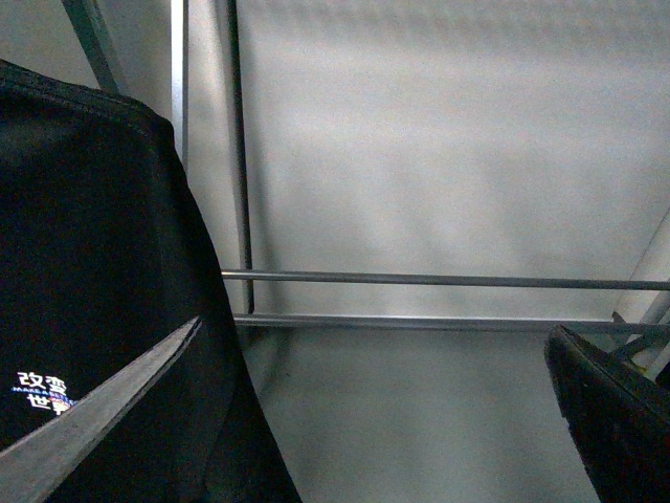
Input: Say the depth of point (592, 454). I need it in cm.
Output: about 8.3 cm
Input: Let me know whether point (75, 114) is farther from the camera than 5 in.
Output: yes
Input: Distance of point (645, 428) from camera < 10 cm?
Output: yes
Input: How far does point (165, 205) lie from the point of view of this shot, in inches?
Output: about 7.5 in
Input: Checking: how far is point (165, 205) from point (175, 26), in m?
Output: about 0.808 m
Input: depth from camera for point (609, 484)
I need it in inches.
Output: about 3.1 in
